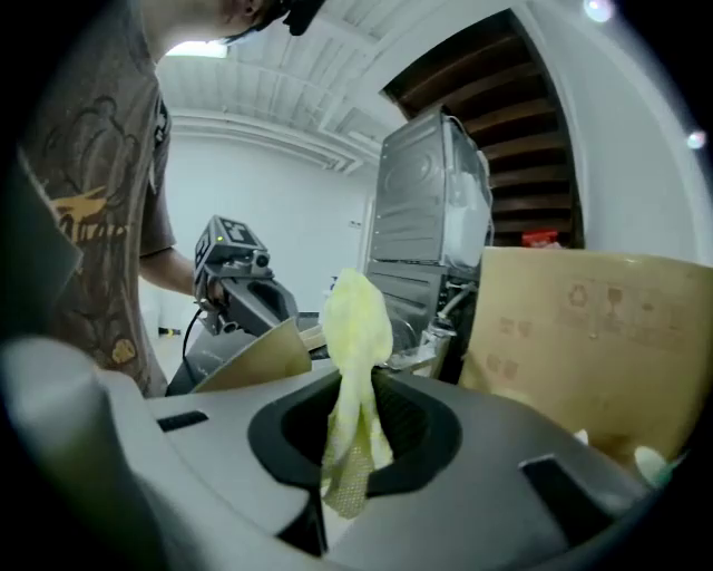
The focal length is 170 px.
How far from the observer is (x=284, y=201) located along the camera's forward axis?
195.7 cm

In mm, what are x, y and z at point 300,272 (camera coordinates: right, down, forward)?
(-776, -108, 2215)

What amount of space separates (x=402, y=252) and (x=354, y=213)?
195.7cm

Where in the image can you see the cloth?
(357, 330)

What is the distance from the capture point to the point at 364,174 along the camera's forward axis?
244.8cm

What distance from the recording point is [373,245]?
0.955 meters

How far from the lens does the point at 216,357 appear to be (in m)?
0.302

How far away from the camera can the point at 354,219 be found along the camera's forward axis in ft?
8.197

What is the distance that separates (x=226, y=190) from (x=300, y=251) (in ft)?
4.000

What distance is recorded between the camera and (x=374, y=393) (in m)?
0.094

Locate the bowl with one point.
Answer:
(252, 356)

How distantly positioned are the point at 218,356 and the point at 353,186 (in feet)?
8.744

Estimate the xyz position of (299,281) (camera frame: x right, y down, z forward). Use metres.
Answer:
(-0.795, 0.013, 2.222)

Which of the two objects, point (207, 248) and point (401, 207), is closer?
point (207, 248)

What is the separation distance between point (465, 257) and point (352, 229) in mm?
2091

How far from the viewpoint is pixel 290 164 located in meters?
1.886

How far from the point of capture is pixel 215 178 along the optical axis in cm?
146.9

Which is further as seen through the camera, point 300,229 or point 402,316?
point 300,229
